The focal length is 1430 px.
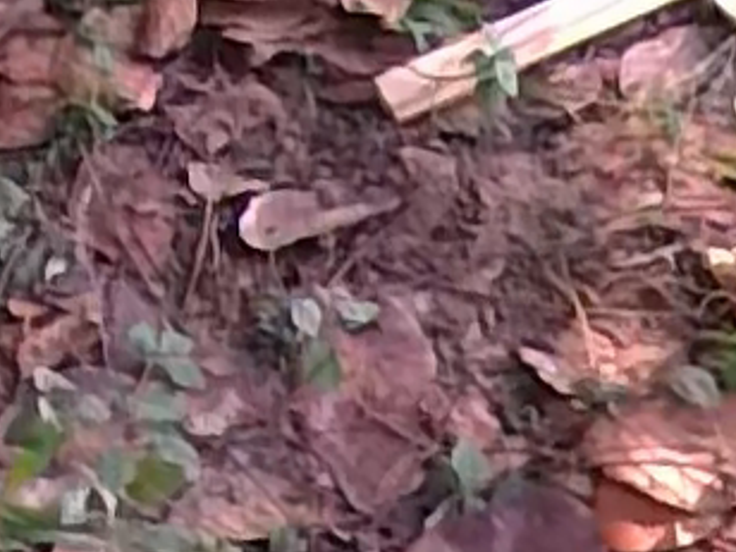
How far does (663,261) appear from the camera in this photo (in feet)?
2.88

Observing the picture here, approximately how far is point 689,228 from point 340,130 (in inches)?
9.20

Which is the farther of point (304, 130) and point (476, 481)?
point (304, 130)

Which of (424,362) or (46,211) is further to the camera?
(46,211)

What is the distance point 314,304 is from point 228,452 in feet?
0.32

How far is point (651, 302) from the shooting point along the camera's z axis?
2.796 feet

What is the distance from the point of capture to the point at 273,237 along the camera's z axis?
87.8 centimetres

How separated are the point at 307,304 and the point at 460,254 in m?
0.12

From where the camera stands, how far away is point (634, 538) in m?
0.75

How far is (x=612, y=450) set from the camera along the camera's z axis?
77.6 centimetres

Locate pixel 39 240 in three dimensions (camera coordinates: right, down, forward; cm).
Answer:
(-20.6, -2.2, 88.8)

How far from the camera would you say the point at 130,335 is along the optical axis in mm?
821

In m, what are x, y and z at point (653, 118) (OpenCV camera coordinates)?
(0.190, -0.105, 0.961)

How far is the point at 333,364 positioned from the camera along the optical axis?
0.81m

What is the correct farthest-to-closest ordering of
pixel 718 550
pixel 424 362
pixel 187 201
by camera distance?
pixel 187 201 → pixel 424 362 → pixel 718 550

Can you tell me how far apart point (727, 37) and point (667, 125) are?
0.331 ft

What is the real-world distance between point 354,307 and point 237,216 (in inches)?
4.50

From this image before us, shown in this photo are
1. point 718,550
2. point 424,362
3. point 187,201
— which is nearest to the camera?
point 718,550

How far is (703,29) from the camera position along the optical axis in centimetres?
102.2

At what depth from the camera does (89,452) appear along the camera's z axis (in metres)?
0.76

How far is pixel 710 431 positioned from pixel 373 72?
342 mm

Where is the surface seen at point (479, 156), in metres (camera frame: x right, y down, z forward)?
(0.072, -0.078, 0.937)
